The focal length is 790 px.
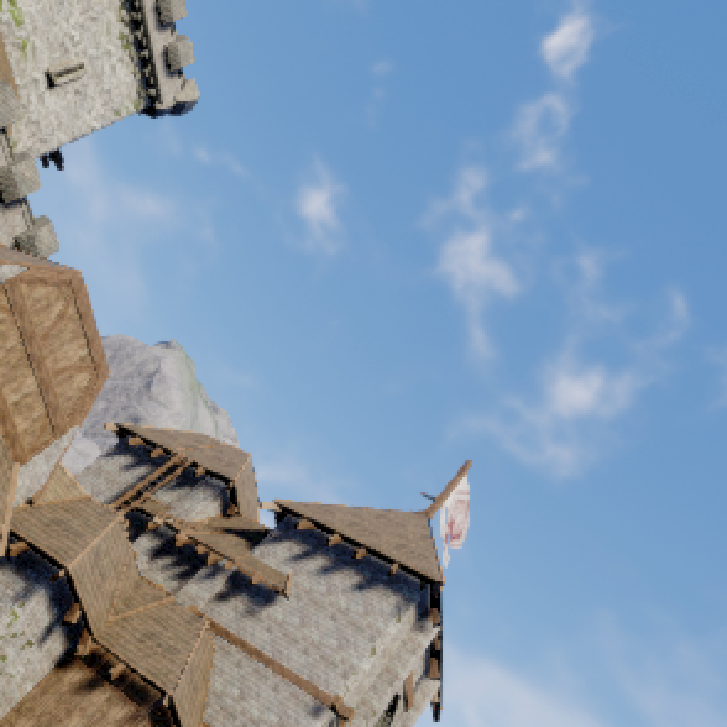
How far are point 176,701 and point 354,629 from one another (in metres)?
7.01

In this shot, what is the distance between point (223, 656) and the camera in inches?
980

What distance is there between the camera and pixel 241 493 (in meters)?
31.9

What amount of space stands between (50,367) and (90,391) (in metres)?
1.51

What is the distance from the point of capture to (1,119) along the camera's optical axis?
2966 centimetres

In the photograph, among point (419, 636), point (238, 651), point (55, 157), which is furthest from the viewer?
point (55, 157)

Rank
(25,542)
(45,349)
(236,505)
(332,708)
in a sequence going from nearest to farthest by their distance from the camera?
(45,349) < (25,542) < (332,708) < (236,505)

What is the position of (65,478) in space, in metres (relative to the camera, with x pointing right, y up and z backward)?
(-9.58, -3.68, -24.21)

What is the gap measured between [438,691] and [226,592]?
29.6 feet

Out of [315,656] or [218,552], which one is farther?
[218,552]

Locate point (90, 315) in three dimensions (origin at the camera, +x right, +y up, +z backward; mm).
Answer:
(-6682, 1168, -18431)

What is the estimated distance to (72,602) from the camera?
68.1ft

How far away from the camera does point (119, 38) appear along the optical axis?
40533 millimetres

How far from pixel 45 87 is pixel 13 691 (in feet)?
96.1

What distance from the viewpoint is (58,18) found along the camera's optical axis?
121 ft

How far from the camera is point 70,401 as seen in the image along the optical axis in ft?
61.7

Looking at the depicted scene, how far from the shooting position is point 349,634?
25561 mm

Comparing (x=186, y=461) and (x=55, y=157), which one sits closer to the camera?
(x=186, y=461)

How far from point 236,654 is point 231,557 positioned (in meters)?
3.52

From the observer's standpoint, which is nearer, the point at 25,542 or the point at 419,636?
the point at 25,542

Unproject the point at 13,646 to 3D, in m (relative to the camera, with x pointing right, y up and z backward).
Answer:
(-9.07, -7.32, -19.42)

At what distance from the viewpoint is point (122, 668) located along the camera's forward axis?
2073cm

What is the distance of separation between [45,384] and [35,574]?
5687 mm
